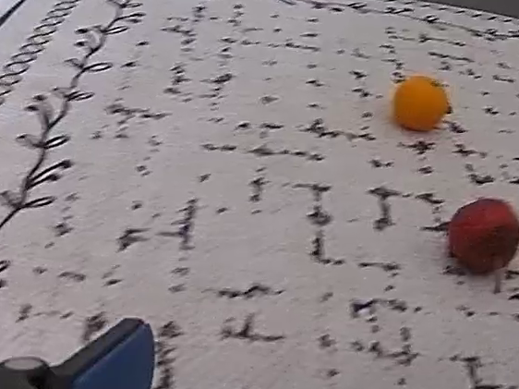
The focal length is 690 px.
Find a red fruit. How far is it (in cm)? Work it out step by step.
Location: (488, 226)
Edge pixels: (472, 203), (497, 269)
Size in pixels = √((497 - 472)² + (269 - 203)²) = 71 px
Physical size ≈ 2.4 cm
Depth = focal length · physical size / size in pixels = 690 · 2.4 / 71 = 23.3 cm
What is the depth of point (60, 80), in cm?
28.9
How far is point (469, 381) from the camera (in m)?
0.192
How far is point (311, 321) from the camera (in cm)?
20.0
